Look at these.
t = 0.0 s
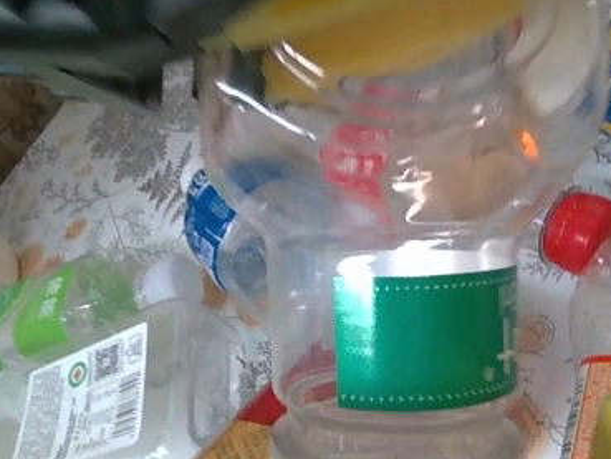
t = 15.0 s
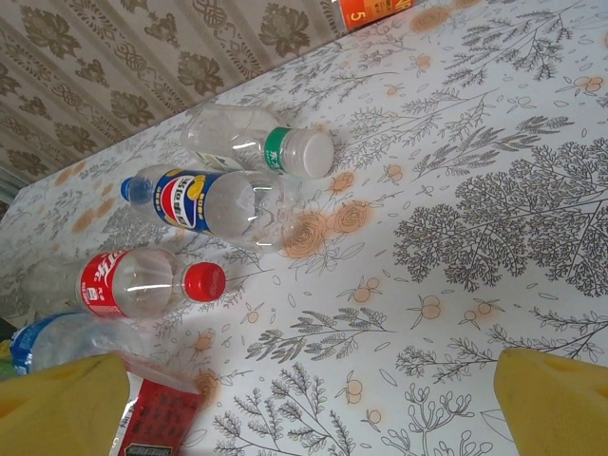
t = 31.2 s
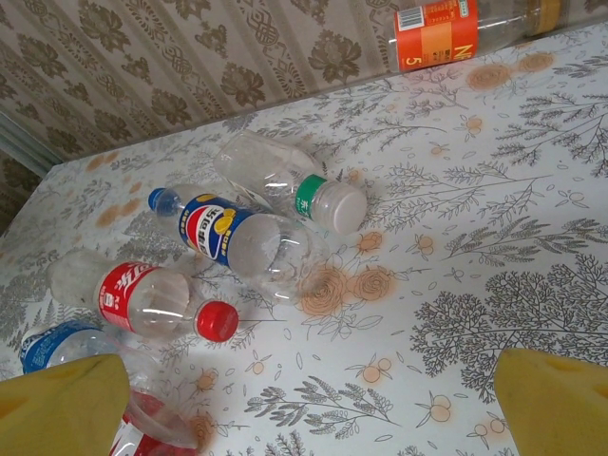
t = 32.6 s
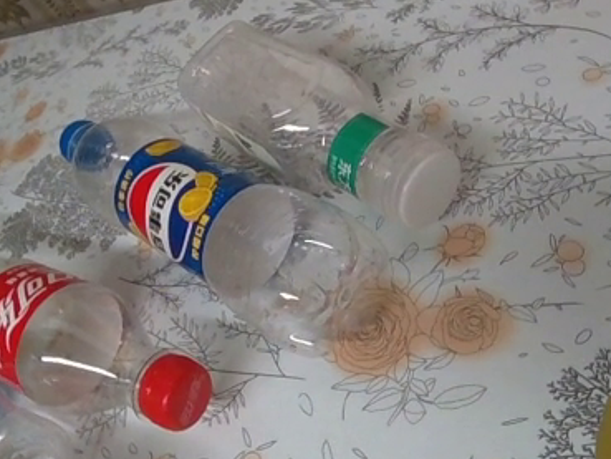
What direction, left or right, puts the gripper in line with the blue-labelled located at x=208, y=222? left
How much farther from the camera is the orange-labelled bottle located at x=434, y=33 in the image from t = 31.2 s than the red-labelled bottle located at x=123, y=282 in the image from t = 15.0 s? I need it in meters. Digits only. 0.062
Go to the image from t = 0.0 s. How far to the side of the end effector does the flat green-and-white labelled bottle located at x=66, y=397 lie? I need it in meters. 0.100 to the left
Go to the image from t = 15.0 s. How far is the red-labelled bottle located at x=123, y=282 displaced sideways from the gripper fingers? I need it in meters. 0.146 to the left
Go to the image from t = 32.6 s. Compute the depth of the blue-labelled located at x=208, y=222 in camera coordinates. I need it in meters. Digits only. 0.286
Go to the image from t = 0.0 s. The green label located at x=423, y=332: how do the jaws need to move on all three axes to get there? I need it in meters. 0.021 to the right, 0.012 up, 0.006 forward
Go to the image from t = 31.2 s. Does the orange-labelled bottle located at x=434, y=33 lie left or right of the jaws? right
